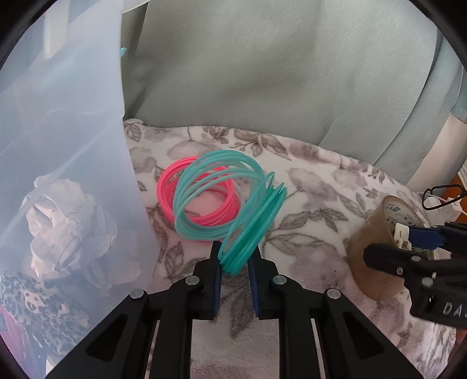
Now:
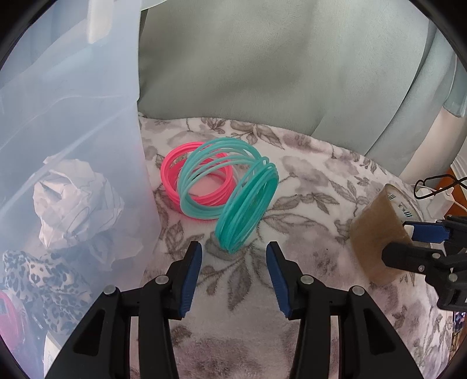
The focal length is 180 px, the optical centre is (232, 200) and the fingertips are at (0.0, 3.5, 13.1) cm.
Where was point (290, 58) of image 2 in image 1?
[296, 62]
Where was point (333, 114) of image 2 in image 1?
[342, 122]
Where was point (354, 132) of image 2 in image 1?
[363, 141]
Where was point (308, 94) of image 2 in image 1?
[315, 99]
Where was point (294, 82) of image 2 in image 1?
[300, 87]
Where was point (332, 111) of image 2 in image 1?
[340, 119]
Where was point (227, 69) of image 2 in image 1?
[230, 74]
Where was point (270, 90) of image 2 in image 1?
[276, 96]
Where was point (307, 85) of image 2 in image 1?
[314, 91]
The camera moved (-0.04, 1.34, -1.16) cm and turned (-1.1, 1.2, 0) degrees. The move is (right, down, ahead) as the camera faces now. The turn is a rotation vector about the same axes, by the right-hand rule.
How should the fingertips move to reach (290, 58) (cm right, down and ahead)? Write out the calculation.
Same point in image 1: (296, 62)
Lens distortion: too large to triangulate
Estimated depth ≈ 16.4 cm
Right of the camera ≈ 7.3 cm
Down from the camera ≈ -17.8 cm
From the fingertips = (right, down, depth) − fingertips = (7.3, -17.8, 16.4) − (0.0, 3.5, 13.1) = (7.3, -21.3, 3.3) cm
Between the fingers? no
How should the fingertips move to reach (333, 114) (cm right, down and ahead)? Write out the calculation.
Same point in image 1: (342, 122)
Lens distortion: too large to triangulate
Estimated depth ≈ 19.8 cm
Right of the camera ≈ 13.9 cm
Down from the camera ≈ -11.8 cm
From the fingertips = (right, down, depth) − fingertips = (13.9, -11.8, 19.8) − (0.0, 3.5, 13.1) = (13.9, -15.3, 6.7) cm
Between the fingers? no
